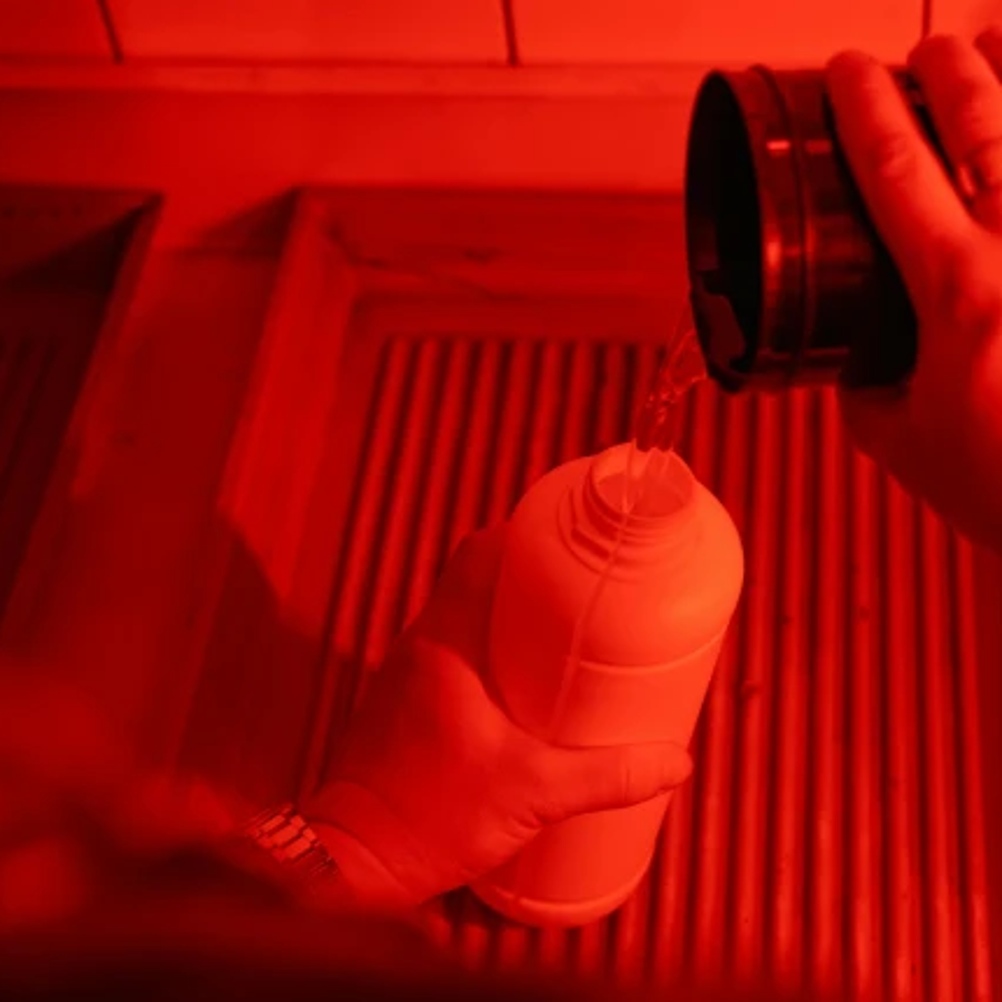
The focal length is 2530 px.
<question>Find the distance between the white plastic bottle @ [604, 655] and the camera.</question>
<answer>Roughly 35.6 inches.</answer>
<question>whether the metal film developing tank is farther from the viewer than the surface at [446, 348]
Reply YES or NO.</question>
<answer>NO.</answer>
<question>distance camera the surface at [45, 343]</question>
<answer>Roughly 47.7 inches.</answer>
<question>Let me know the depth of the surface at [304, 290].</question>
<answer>Roughly 45.9 inches.</answer>
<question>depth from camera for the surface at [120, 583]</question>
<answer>Roughly 42.9 inches.</answer>
